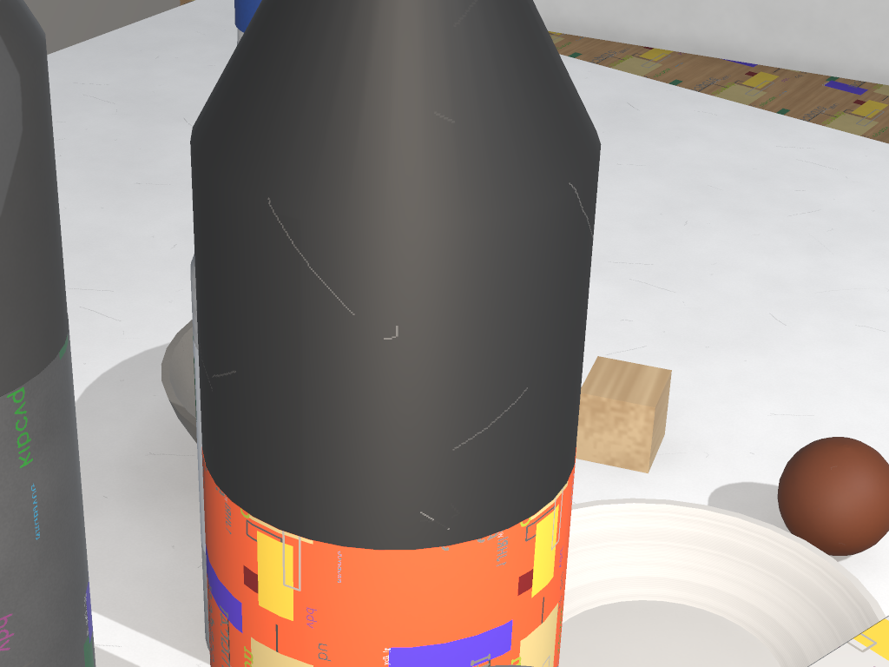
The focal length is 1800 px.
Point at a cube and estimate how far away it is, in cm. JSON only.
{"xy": [622, 413], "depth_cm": 68.7}
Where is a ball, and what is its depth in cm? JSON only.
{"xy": [836, 495], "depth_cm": 62.8}
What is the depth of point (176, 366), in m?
0.675
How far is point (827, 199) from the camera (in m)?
0.923
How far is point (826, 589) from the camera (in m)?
0.603
